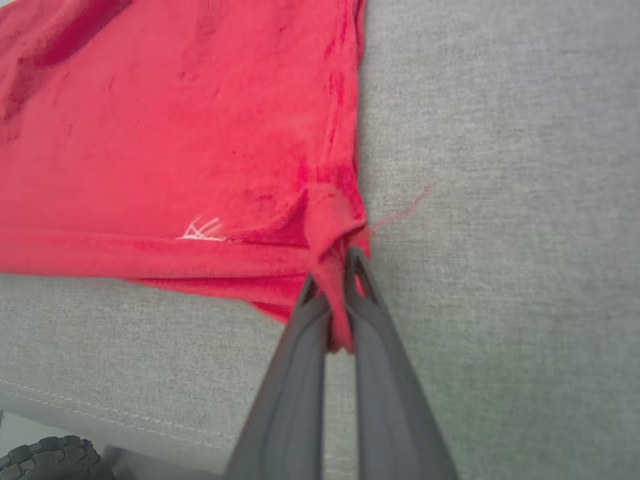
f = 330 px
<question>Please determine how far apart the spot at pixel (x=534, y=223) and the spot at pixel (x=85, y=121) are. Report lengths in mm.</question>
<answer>approx. 258 millimeters</answer>
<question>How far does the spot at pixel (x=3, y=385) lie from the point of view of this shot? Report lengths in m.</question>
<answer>approx. 0.183 meters</answer>
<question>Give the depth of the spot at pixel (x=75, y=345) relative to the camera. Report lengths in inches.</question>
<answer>approx. 6.8 inches</answer>
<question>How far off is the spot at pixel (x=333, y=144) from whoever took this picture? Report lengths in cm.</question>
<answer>approx. 14.1 centimeters</answer>
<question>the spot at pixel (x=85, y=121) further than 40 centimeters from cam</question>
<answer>nope</answer>
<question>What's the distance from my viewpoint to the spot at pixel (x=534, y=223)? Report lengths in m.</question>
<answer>approx. 0.115 meters</answer>
